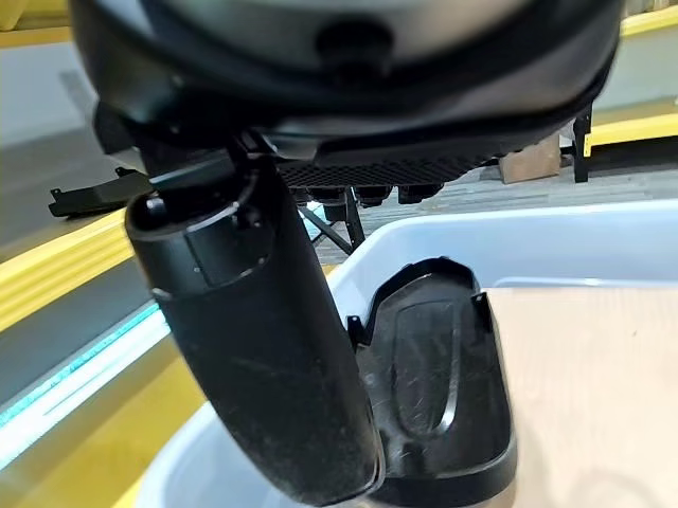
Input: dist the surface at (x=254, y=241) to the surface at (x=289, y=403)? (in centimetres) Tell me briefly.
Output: Around 4.3 cm.
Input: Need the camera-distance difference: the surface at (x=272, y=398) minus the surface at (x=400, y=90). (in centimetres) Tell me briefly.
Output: It's 2.6 cm farther away.
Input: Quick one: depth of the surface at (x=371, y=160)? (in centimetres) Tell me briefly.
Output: Looks like 6.9 cm.
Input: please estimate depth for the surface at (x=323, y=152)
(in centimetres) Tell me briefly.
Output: Its depth is about 6.6 cm.
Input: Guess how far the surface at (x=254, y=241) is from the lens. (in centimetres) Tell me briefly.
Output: Maybe 6.7 cm.
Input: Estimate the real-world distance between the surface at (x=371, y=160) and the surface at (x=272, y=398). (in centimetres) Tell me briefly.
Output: I get 6.1 cm.
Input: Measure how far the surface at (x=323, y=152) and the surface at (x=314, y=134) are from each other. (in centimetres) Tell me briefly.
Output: roughly 0.5 cm
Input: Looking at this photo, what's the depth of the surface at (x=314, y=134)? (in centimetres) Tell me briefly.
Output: It's 6.1 cm away.
